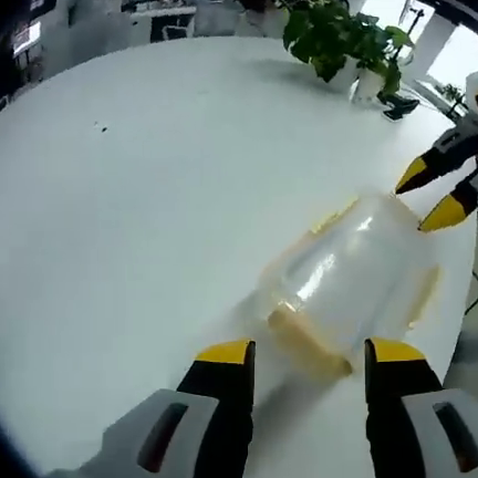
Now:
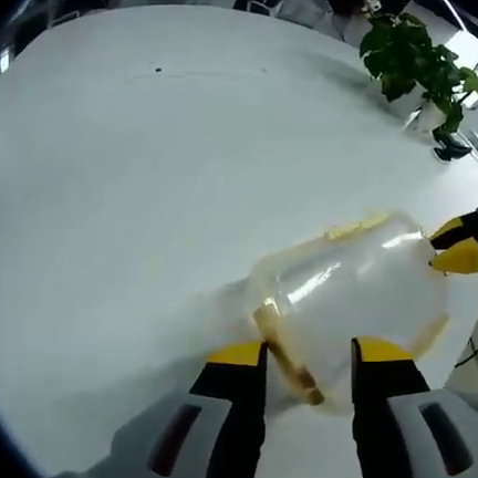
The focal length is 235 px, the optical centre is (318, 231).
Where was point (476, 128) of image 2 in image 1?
[419, 77]
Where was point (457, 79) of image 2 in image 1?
[384, 40]
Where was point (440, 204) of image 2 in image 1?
[405, 161]
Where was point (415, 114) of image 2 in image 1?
[355, 85]
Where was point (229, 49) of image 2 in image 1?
[162, 83]
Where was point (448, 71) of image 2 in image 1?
[374, 35]
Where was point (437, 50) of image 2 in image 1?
[357, 18]
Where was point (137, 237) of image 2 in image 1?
[145, 288]
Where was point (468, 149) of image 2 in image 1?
[417, 101]
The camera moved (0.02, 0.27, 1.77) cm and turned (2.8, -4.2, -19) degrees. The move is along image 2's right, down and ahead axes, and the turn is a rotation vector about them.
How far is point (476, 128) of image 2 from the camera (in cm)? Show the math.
Match in image 1: (419, 77)
Lens distortion: too large to triangulate
Depth by eye ~ 405.4 cm
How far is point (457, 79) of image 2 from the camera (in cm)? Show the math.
Match in image 1: (384, 40)
Lens distortion: too large to triangulate
Depth by eye ~ 43.2 cm
